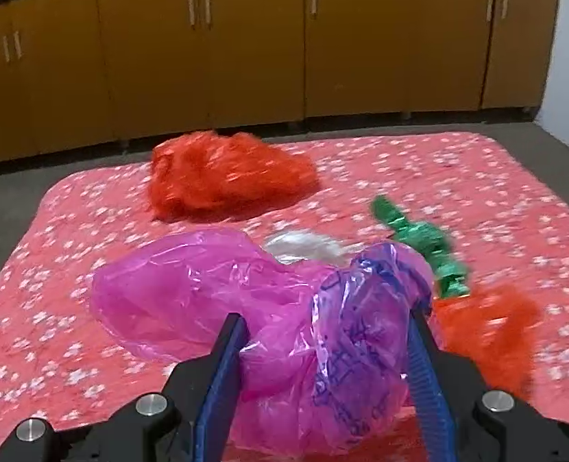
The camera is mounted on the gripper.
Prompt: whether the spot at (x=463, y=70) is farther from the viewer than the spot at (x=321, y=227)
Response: yes

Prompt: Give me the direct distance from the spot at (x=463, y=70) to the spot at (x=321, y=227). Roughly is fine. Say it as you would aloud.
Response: one hundred fifty-six centimetres

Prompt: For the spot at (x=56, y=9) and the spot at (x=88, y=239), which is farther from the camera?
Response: the spot at (x=56, y=9)

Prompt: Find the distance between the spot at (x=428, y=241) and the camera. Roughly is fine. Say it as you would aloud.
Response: twenty-seven centimetres

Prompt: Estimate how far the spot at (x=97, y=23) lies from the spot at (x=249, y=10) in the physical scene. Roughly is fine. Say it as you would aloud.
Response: fifty-six centimetres

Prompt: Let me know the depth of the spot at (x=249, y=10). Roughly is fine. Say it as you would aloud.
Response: one hundred thirty-five centimetres

